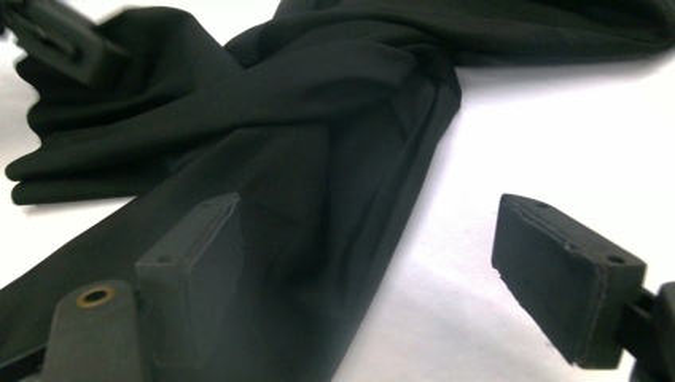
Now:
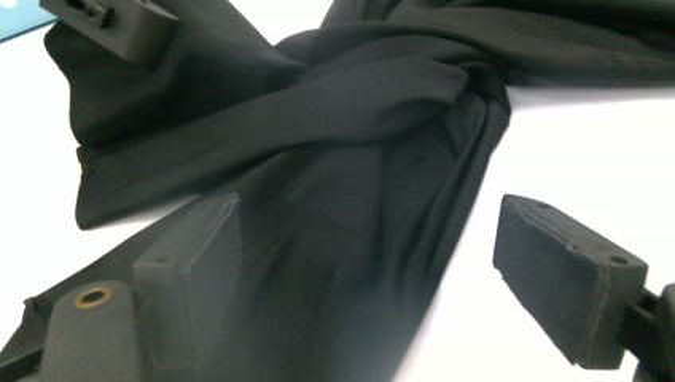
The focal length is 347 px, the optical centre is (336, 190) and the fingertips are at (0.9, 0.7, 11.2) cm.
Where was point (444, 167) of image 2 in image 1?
[391, 153]
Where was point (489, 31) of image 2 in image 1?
[434, 12]
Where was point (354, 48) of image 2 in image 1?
[299, 37]
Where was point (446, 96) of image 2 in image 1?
[390, 77]
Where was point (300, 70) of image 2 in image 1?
[247, 67]
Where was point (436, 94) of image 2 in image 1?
[380, 74]
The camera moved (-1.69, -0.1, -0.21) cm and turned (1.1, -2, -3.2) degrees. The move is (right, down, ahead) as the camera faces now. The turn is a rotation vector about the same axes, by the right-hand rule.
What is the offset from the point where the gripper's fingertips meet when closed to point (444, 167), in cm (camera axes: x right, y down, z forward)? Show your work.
Match in image 1: (391, 153)
Lens distortion: small
Without the rotation = (391, 153) rotated by (-1.1, 2, 3.2) degrees = (405, 163)
Shift in x = 405 − 444 = -39 px
Pixels from centre = 405 − 336 = 69 px
Depth = (focal length × move right − pixels from centre × move ahead) / shift = (347 × (-1.69) − 69 × (-0.21)) / (-39) = (-586.43 − (-14.49)) / (-39) = -571.94 / (-39) = 14.7 cm
Right of the camera = (x − centre x) × depth / focal length = (444 − 336) × 14.7 / 347 = 4.6 cm
Down from the camera = (y − centre y) × depth / focal length = (167 − 190) × 14.7 / 347 = -1.0 cm
Offset = (right, down, depth) − fingertips = (4.6, -1.0, 14.7) − (0.9, 0.7, 11.2) = (3.7, -1.7, 3.5) cm
Would the fingertips close on that exact spot? no
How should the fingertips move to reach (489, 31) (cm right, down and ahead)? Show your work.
Match in image 1: (434, 12)
Lens distortion: small
Without the rotation = (434, 12) rotated by (-1.1, 2, 3.2) degrees = (456, 25)
Shift in x = 456 − 489 = -33 px
Pixels from centre = 456 − 336 = 120 px
Depth = (focal length × move right − pixels from centre × move ahead) / shift = (347 × (-1.69) − 120 × (-0.21)) / (-33) = (-586.43 − (-25.2)) / (-33) = -561.23 / (-33) = 17.0 cm
Right of the camera = (x − centre x) × depth / focal length = (489 − 336) × 17.0 / 347 = 7.5 cm
Down from the camera = (y − centre y) × depth / focal length = (31 − 190) × 17.0 / 347 = -7.8 cm
Offset = (right, down, depth) − fingertips = (7.5, -7.8, 17.0) − (0.9, 0.7, 11.2) = (6.6, -8.5, 5.8) cm
Would the fingertips close on that exact spot? no
